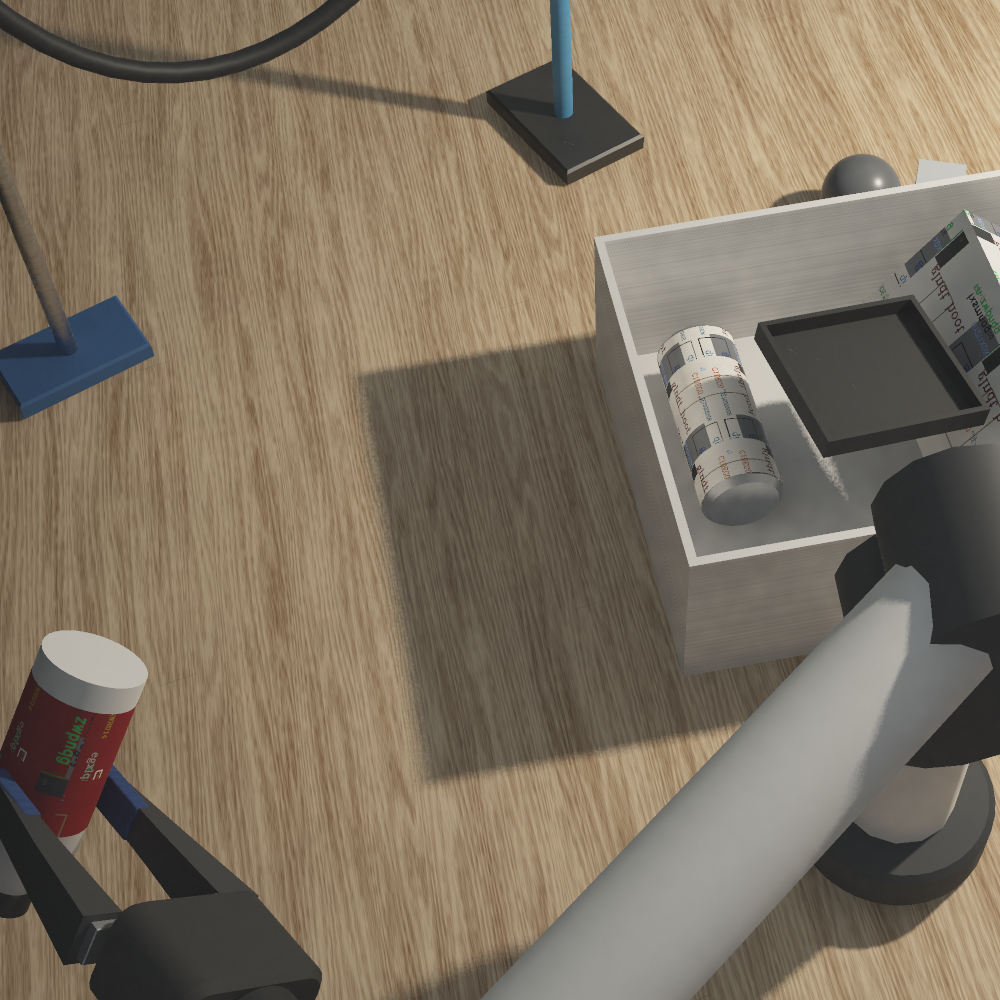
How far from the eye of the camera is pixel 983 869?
98.3 centimetres

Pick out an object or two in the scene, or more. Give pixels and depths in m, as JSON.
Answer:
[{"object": "tray", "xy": [870, 375], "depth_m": 1.079}, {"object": "can", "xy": [719, 426], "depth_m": 1.108}]

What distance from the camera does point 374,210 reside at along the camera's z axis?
1318mm

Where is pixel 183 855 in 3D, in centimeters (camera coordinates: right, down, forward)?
(-15.7, 17.6, 86.7)

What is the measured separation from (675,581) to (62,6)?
804 mm

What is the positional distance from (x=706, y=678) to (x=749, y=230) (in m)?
0.294

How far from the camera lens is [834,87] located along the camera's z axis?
4.494ft

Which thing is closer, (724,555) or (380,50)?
(724,555)

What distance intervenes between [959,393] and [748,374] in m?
0.169

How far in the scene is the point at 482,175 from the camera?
1.334 meters

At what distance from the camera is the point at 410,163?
1346 mm

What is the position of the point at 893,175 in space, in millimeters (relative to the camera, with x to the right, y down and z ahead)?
(279, -230, 1242)

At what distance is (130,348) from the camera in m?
1.230

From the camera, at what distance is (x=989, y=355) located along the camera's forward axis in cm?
107.3

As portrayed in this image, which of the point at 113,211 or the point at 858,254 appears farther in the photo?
the point at 113,211

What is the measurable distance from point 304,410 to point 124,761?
0.927ft

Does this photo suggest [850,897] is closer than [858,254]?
Yes

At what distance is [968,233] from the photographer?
3.645 feet
